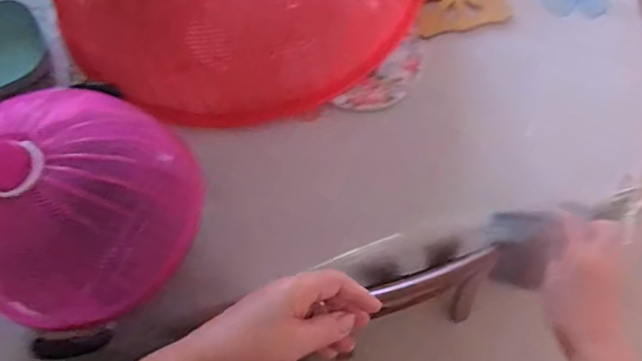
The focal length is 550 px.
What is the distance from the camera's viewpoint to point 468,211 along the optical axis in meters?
0.71

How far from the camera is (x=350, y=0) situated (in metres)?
0.78

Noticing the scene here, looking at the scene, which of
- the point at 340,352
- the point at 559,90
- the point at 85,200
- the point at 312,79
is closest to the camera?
the point at 340,352

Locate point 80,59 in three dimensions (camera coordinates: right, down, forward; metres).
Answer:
(-0.339, -0.173, 0.850)

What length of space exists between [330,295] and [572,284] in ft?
0.74

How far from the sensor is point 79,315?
2.095ft

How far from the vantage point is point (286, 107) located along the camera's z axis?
793mm

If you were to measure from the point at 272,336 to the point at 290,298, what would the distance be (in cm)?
2.9

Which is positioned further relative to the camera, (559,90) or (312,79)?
(312,79)

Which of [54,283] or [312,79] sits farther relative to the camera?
[312,79]

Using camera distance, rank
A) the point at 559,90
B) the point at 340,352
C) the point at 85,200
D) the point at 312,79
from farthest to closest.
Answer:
the point at 312,79 > the point at 559,90 > the point at 85,200 > the point at 340,352

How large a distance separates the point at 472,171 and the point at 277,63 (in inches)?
12.10

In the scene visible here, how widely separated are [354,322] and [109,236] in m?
0.34

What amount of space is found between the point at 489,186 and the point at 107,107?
0.46 m

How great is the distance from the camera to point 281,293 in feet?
1.33

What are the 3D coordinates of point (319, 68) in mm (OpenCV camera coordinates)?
(2, -159, 788)

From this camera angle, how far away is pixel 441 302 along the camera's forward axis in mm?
1350

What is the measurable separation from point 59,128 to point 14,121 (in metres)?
0.04

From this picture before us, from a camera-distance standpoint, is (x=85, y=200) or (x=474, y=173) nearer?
(x=85, y=200)

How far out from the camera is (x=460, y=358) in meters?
1.34

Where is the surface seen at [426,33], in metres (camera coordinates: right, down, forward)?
(0.158, -0.216, 0.791)

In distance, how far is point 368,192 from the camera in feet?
2.39

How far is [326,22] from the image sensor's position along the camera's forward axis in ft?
2.52
